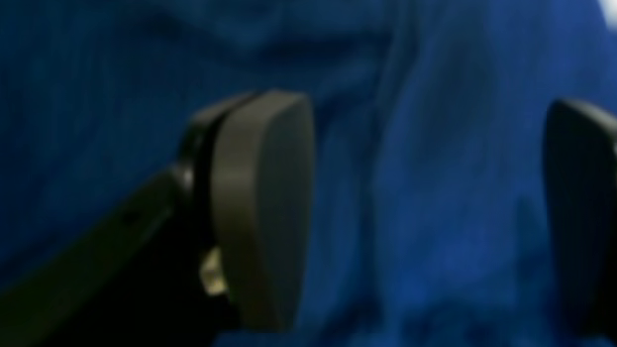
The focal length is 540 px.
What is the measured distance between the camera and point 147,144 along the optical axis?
0.26 m

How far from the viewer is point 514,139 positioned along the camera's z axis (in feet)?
0.67

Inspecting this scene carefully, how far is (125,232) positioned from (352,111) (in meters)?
0.16

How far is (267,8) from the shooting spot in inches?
9.62

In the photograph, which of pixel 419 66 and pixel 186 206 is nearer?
pixel 186 206

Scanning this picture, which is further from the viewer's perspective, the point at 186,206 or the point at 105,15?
the point at 105,15

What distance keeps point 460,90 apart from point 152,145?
14.0 centimetres

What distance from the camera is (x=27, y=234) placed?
0.942ft

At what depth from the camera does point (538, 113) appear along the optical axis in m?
0.20

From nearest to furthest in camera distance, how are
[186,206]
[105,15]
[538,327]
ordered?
[186,206], [538,327], [105,15]

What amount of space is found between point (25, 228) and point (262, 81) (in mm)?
137

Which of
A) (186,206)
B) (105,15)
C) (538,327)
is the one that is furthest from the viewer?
(105,15)

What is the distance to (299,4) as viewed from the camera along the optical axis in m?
0.24

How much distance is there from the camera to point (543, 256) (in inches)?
7.80

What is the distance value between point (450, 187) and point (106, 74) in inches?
6.57

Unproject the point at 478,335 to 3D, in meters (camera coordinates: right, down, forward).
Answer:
(0.067, 0.064, 0.204)

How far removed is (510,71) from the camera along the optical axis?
204 millimetres

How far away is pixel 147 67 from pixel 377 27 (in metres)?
0.11

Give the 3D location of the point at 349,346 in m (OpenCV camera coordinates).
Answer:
(0.017, 0.071, 0.223)

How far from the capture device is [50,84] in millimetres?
285

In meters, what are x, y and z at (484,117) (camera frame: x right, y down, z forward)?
(0.070, -0.022, 0.207)

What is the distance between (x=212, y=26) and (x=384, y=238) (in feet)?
0.40
